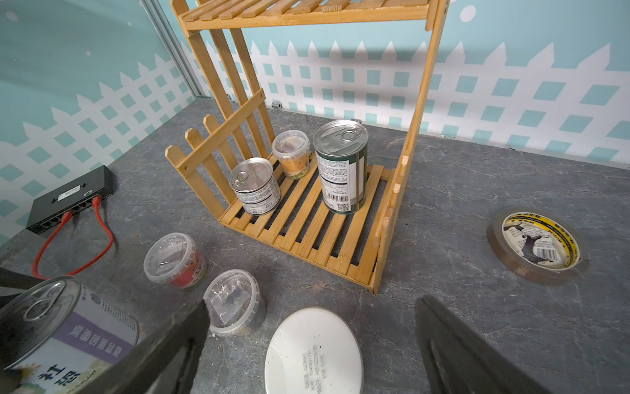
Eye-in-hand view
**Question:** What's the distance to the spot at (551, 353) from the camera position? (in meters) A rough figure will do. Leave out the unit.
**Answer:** 0.24

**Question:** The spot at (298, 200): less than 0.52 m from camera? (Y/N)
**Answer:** Y

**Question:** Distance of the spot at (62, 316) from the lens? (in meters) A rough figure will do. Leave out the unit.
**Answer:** 0.18

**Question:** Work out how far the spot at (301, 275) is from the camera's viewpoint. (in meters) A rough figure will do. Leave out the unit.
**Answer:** 0.34

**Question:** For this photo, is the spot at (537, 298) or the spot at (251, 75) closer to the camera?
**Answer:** spot at (537, 298)

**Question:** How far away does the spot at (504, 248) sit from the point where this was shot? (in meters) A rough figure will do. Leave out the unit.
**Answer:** 0.30

